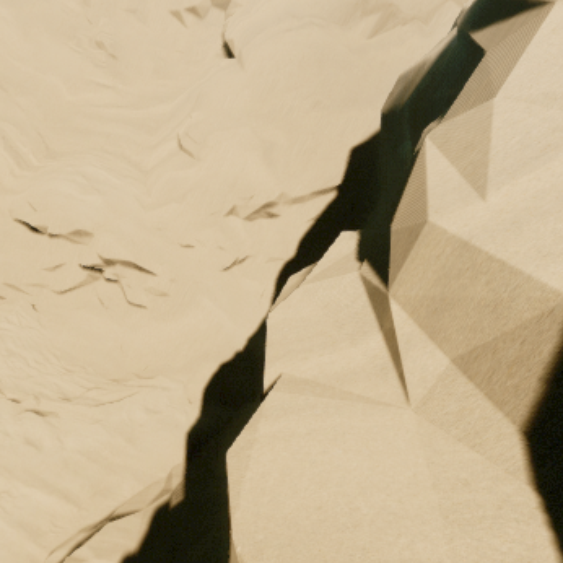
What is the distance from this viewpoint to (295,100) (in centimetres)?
1334

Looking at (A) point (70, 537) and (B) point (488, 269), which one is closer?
(B) point (488, 269)

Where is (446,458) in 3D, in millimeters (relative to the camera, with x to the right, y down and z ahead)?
(889, 977, 3026)

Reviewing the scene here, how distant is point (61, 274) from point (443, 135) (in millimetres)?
12572

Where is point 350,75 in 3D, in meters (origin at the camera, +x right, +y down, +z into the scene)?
(1.64, -5.16, 13.49)

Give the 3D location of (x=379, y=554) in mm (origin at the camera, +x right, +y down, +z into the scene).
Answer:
(447, 1287, 2534)

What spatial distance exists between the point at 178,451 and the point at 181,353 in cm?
291

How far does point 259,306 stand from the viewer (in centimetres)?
1494

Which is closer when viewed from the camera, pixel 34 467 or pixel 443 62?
pixel 443 62

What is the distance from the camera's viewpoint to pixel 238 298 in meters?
14.8

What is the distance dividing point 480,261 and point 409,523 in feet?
4.98

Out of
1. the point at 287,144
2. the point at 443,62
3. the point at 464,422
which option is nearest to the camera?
the point at 464,422

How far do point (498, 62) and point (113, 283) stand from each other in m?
12.2

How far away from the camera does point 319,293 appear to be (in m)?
4.72

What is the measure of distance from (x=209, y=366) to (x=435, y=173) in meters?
11.1

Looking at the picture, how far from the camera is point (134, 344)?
14599mm

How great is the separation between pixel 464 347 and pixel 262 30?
512 inches

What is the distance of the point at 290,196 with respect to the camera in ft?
46.1

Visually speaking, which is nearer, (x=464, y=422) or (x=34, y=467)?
(x=464, y=422)

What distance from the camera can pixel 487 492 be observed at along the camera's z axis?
2745mm

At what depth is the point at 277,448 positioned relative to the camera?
3.33m

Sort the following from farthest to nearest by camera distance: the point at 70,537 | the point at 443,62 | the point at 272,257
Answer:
the point at 272,257 > the point at 70,537 > the point at 443,62

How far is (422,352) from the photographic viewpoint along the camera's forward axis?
3.57 metres
